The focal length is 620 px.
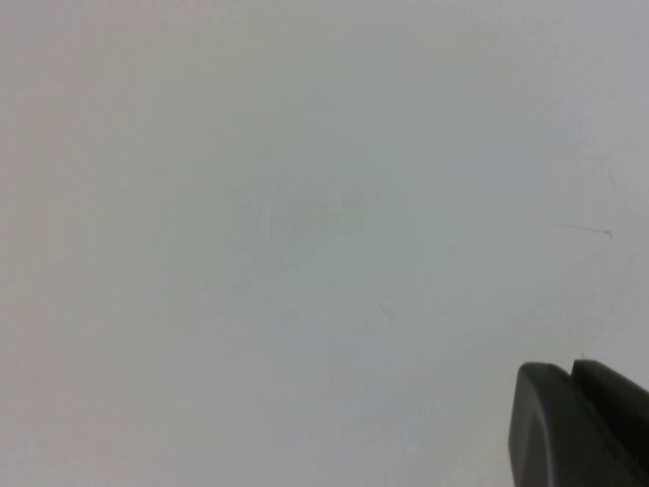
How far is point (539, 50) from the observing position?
0.597 metres

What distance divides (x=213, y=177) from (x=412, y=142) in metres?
0.187

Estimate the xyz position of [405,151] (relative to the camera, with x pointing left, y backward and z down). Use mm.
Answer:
(-73, -580, -92)

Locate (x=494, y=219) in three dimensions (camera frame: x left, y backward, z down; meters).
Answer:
(-0.165, -0.610, -0.030)

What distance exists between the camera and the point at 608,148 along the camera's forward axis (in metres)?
0.628

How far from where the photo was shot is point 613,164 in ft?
2.072

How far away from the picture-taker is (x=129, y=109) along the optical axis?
1.703 ft

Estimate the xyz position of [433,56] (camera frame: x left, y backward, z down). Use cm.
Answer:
(-9.8, -57.3, -17.9)

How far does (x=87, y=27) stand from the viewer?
505mm

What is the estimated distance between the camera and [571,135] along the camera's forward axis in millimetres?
616

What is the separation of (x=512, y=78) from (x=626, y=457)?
0.562 m

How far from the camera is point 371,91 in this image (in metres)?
0.564

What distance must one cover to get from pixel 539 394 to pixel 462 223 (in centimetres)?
51.4

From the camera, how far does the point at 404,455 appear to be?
0.617m

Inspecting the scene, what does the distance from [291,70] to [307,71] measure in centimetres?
1.5

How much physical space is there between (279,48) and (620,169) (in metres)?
0.365

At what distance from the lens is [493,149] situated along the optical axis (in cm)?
60.0

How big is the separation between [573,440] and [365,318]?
50.5cm
